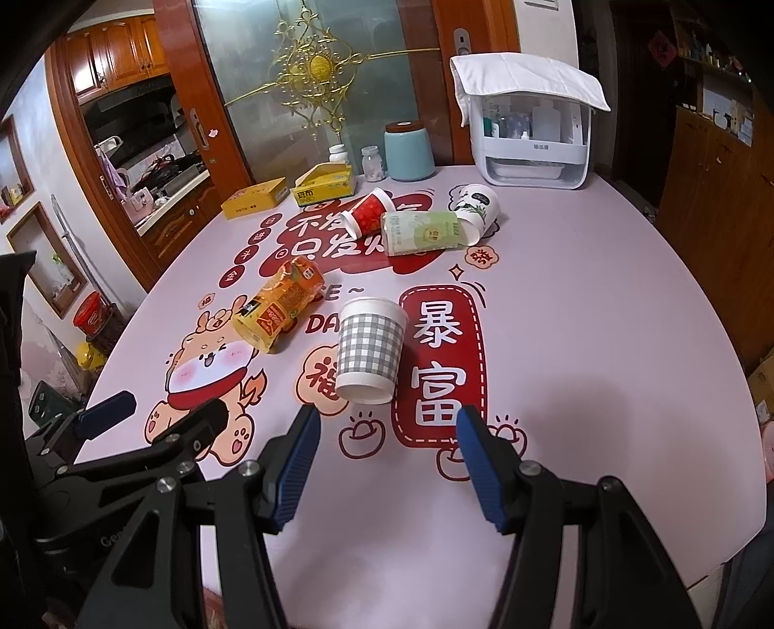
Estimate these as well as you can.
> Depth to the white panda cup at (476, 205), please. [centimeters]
It's 39.0 cm away.
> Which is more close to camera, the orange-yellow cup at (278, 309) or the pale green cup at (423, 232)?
The closer one is the orange-yellow cup.
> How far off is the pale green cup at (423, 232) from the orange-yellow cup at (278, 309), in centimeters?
21.5 cm or so.
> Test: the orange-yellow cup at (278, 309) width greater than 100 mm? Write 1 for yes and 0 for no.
0
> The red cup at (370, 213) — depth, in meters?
About 0.445 m from the camera.
